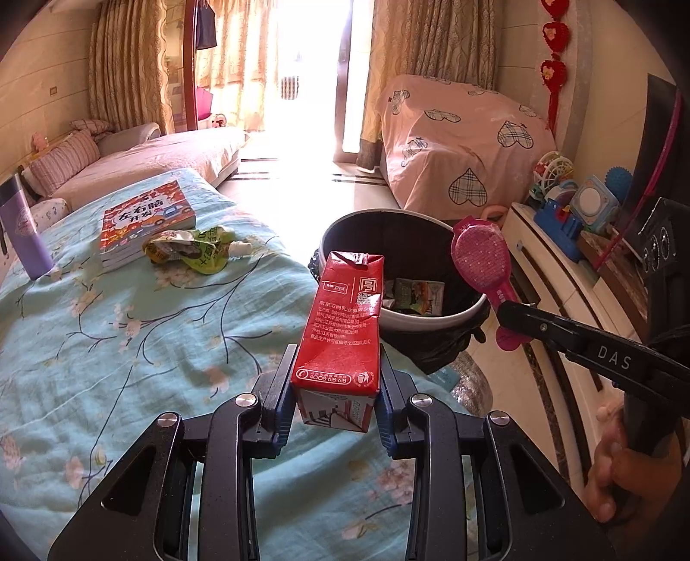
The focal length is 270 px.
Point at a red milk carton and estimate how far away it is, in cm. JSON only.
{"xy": [345, 328], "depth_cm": 10.7}
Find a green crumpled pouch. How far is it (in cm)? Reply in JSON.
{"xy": [190, 250], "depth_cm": 28.9}
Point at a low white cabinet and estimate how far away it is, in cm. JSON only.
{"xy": [561, 281], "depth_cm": 70.0}
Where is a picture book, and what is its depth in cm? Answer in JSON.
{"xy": [142, 225], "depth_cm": 31.0}
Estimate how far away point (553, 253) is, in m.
0.750
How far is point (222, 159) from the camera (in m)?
1.438
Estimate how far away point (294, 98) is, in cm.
274.2
